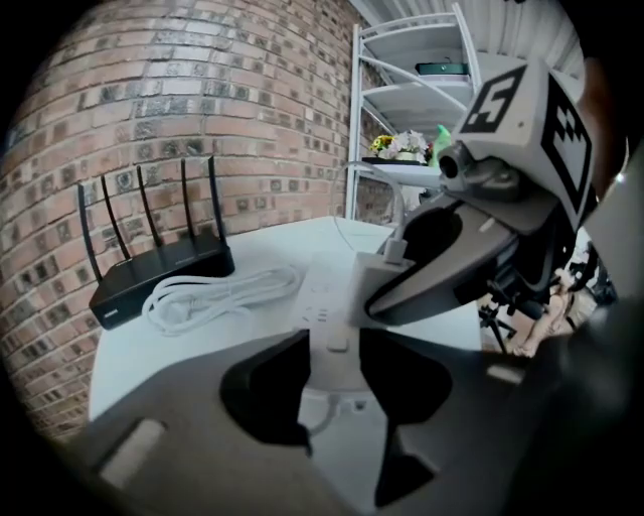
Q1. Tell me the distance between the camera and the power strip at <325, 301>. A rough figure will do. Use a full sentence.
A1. The distance from the camera to the power strip at <325, 301> is 5 inches.

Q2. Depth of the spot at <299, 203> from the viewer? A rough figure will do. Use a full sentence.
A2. The depth of the spot at <299, 203> is 23 inches.

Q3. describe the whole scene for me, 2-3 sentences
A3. A gripper in the foreground is at a white power strip on a white table, and a second gripper on the right holds a white plug or adapter with a cable. A black router and a bundle of white cable are on the left of the table. Behind it are a brick wall and a white shelf with flowers on it.

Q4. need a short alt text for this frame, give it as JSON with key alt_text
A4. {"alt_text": "Two grippers working at a white power strip on a white table, beside a black router and a coiled white cable"}

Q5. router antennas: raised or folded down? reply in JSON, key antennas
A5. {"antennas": "raised"}

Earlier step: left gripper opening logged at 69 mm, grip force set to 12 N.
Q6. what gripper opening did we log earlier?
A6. The left gripper opening was logged at 69 mm.

